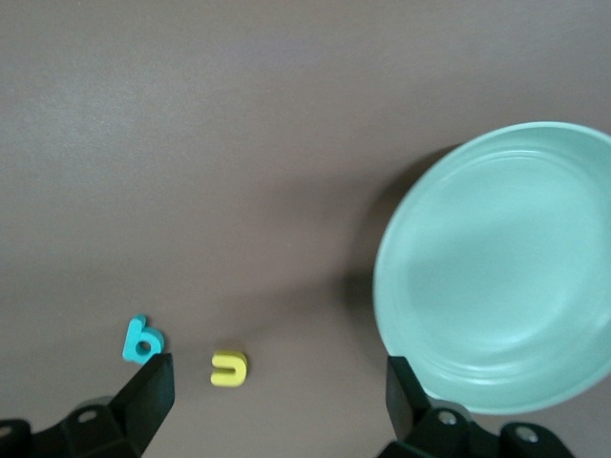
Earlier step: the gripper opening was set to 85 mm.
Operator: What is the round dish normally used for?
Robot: Serving or holding food.
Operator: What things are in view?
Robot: A mint-green plate, a blue letter, a yellow letter and two black gripper fingers are on or above a grey surface.
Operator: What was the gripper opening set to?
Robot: The gripper opening was set to 85 mm.
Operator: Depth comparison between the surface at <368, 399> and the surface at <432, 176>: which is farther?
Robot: The surface at <368, 399>
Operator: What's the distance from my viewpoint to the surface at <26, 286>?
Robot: 24.7 cm
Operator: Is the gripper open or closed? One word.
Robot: Open
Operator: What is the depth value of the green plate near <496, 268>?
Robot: 25.8 cm
